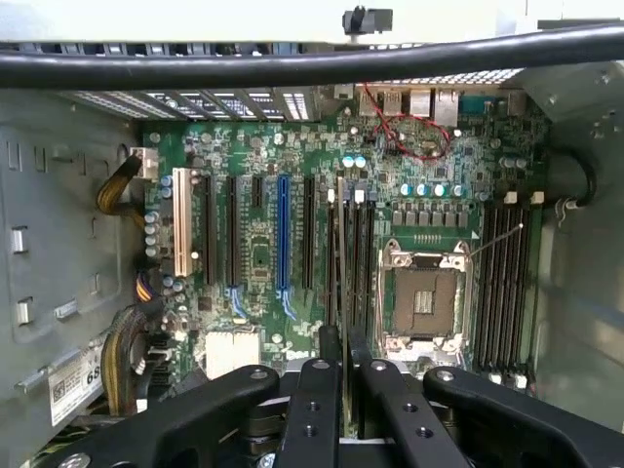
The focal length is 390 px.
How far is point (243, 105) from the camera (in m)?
0.252
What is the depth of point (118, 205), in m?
0.280
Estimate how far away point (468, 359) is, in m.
0.322
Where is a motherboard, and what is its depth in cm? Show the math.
Location: (287, 228)
Edges: (145, 248), (540, 230)
Size in the image = sqrt((540 - 145)^2 + (248 - 230)^2) = 395 px
Real size: about 32.0 cm
Depth = focal length * real size / size in the image = 390 * 32.0 / 395 = 31.6 cm
